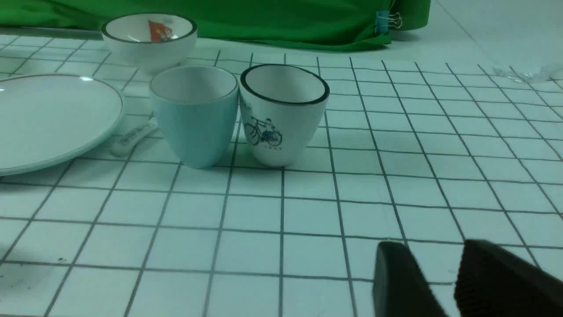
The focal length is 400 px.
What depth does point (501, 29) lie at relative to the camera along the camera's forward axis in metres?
0.764

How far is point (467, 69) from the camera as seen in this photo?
1.978 ft

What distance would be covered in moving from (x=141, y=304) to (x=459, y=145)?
1.159 feet

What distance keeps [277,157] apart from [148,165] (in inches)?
4.55

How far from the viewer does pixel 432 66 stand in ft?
1.964

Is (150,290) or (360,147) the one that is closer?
(150,290)

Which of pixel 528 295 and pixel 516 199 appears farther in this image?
pixel 516 199

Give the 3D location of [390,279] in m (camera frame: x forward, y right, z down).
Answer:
(0.095, 0.026, 0.028)

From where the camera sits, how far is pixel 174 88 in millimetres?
365

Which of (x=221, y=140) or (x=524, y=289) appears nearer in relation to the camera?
(x=524, y=289)

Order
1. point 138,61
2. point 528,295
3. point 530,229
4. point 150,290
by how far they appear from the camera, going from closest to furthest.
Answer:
point 528,295 → point 150,290 → point 530,229 → point 138,61

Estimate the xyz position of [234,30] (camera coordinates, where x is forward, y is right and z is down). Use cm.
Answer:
(62.9, -7.5, -20.8)

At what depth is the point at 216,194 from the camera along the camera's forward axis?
33.6 centimetres

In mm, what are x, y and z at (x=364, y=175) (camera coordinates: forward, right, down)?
(377, 78, 12)

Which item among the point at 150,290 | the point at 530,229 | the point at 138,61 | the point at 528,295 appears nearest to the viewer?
the point at 528,295

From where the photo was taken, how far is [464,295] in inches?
4.73

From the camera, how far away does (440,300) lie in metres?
0.276

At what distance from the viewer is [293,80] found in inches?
14.74

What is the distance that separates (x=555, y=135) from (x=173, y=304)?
1.529 feet

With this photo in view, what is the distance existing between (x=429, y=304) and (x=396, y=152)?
342mm

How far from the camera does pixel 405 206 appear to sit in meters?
0.348

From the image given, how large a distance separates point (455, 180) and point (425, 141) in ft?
0.210

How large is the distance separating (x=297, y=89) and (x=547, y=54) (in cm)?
55.7
